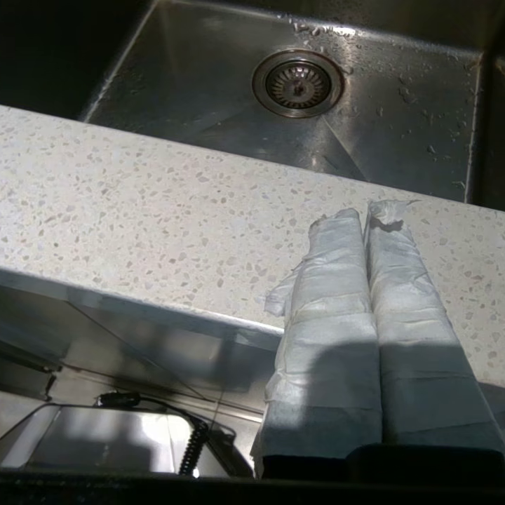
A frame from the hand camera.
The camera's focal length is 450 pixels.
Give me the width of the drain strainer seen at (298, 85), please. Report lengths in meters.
0.117 meters
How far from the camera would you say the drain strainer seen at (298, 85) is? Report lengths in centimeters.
59.3 centimeters
